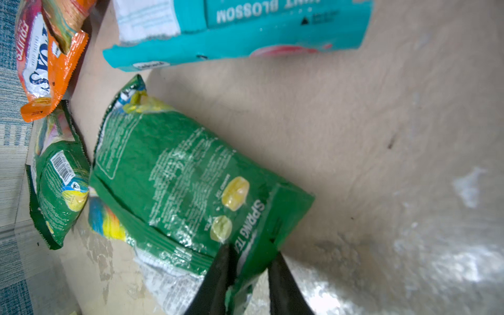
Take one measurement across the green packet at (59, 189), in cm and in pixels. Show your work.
Physical size ≈ 16.3 cm
Edges: (53, 111), (63, 238)
Size in the image = sqrt((63 - 53)^2 + (238 - 111)^2) = 127 px
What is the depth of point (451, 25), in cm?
6.1
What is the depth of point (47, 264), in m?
0.372
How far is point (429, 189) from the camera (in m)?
0.067
